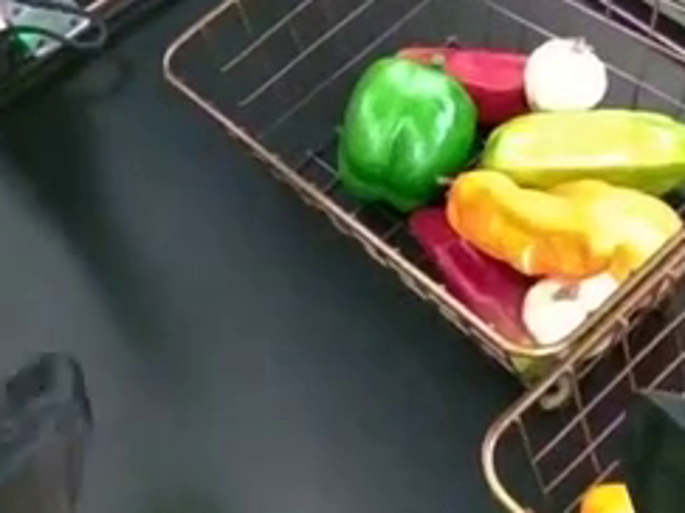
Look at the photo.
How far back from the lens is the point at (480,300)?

approx. 48.2 centimeters

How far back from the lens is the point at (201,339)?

approx. 54.5 centimeters

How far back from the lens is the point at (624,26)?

approx. 60.5 centimeters

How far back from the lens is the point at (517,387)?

approx. 48.5 centimeters

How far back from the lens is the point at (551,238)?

approx. 43.8 centimeters

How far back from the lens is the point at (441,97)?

approx. 52.2 centimeters

